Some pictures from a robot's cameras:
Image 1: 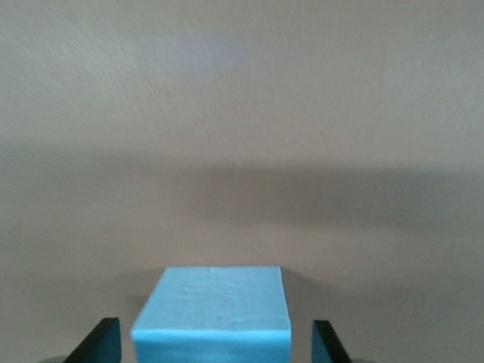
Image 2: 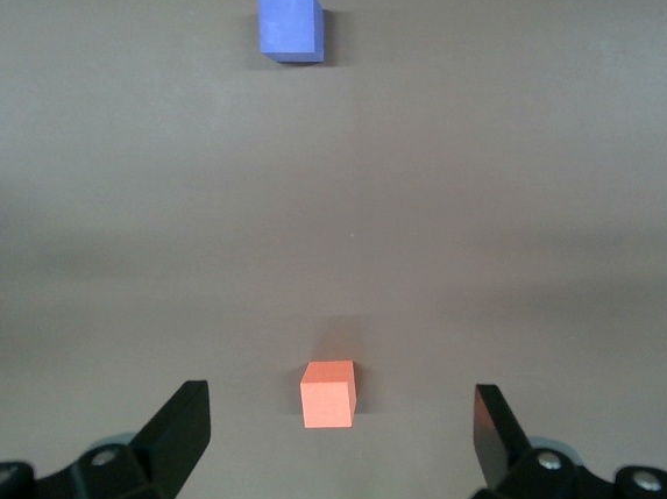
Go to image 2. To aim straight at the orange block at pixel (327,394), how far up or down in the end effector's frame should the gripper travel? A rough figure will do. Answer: 20 cm down.
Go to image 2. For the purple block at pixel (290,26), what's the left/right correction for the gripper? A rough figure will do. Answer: 8 cm left.
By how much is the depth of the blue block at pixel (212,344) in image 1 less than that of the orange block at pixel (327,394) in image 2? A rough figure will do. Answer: 44 cm.
